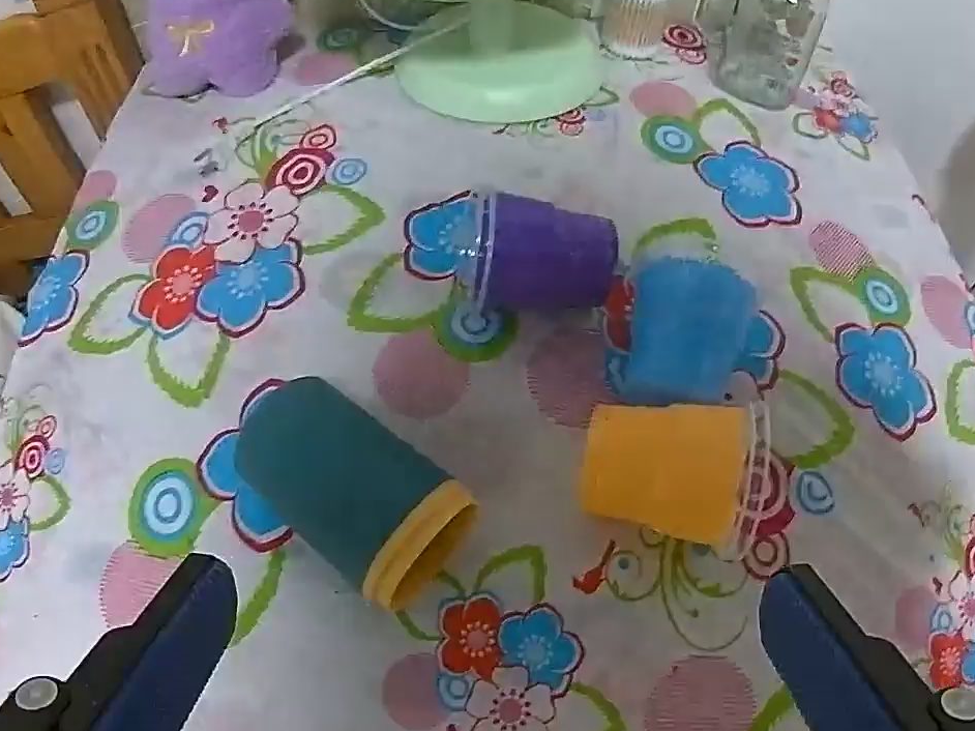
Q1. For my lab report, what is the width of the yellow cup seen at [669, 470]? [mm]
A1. I'd say 71 mm.

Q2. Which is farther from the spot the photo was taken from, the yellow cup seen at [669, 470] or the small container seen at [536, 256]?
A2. The small container, by depth.

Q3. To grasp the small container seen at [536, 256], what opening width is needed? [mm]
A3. 79 mm

